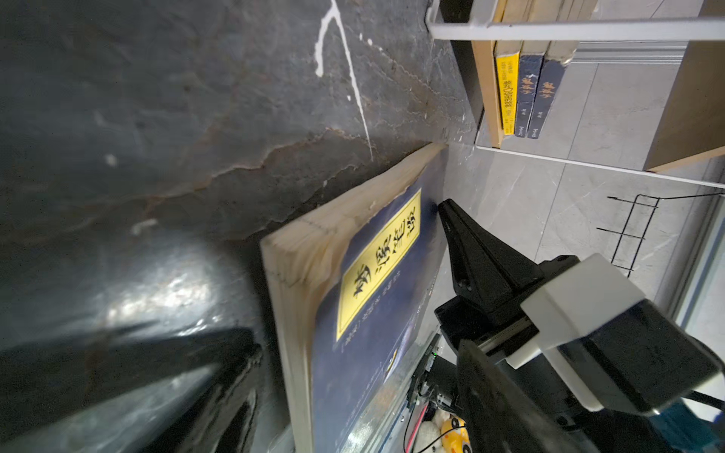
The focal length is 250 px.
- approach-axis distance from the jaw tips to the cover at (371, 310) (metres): 0.025
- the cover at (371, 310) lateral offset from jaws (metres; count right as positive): 0.004
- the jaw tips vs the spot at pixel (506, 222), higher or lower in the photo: lower
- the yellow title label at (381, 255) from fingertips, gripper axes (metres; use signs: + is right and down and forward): (0.008, -0.024, 0.029)
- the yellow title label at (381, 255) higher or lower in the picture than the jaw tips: higher
